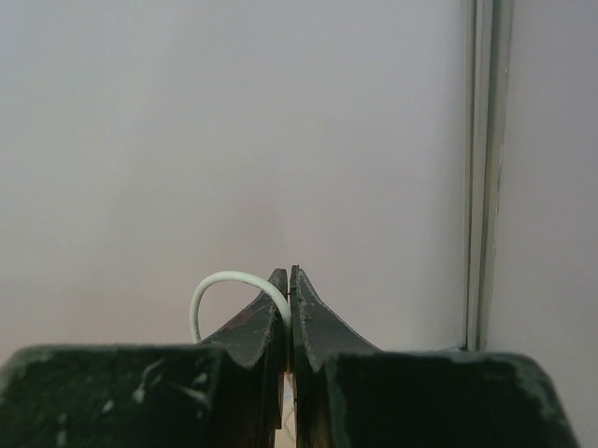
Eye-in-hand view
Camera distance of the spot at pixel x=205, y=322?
0.577 m

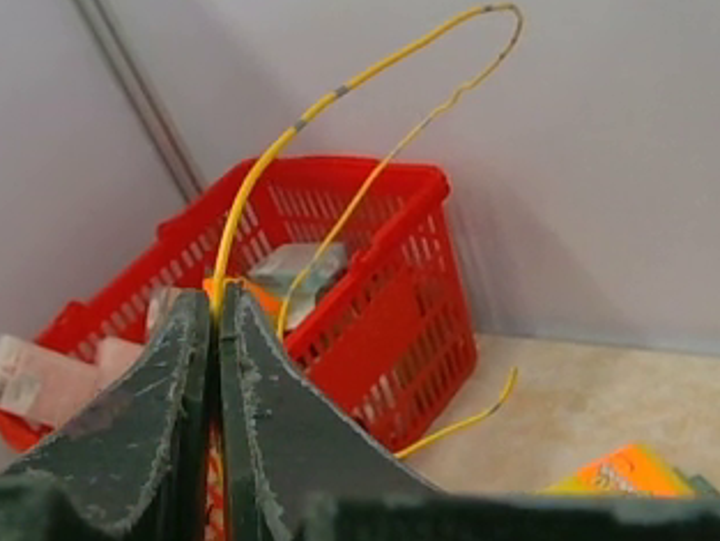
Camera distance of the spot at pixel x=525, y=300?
1.029 m

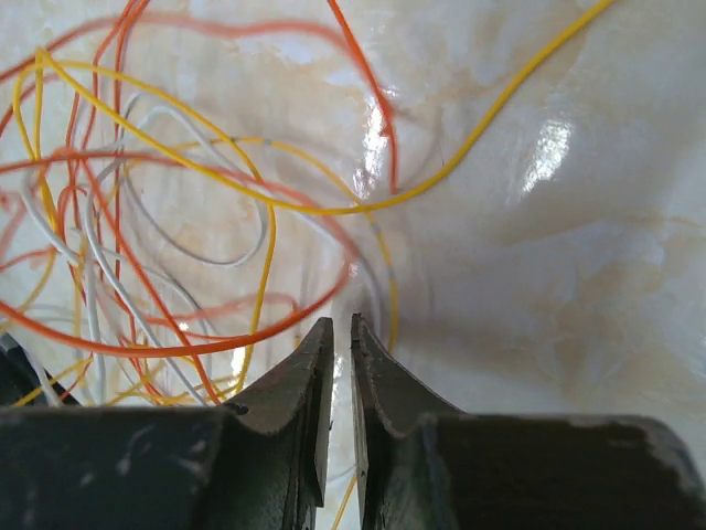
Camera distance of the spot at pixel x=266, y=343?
0.184 m

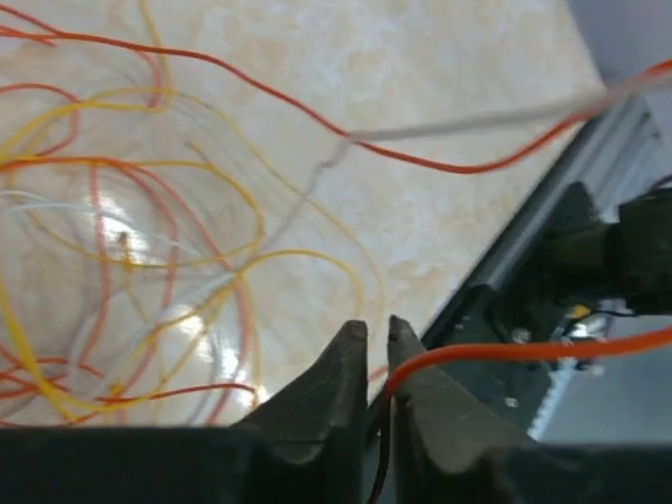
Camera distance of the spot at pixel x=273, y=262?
0.324 m

